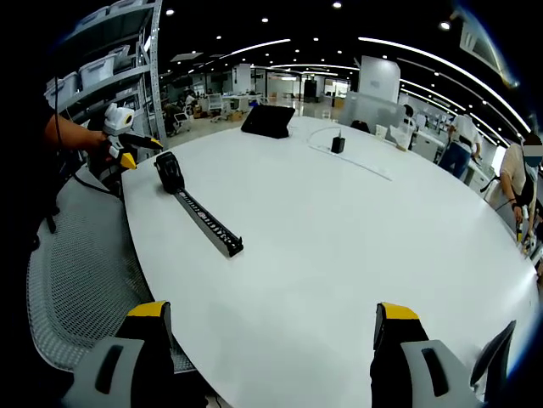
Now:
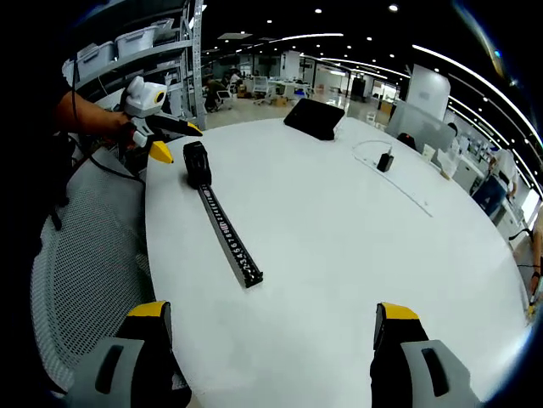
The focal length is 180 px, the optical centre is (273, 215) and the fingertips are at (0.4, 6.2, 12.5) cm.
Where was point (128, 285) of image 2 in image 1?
[122, 280]
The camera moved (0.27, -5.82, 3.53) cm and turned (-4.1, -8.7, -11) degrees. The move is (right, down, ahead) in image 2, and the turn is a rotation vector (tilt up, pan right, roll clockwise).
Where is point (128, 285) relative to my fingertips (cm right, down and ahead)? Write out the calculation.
Same point in image 1: (122, 280)
Lens distortion: too large to triangulate
Depth by eye ~ 18.1 cm
Right of the camera ~ -20.8 cm
Down from the camera ~ 9.9 cm
From the fingertips = (right, down, depth) - fingertips = (-20.8, 9.9, 18.1) - (0.4, 6.2, 12.5) = (-21.2, 3.7, 5.6) cm
Between the fingers? no
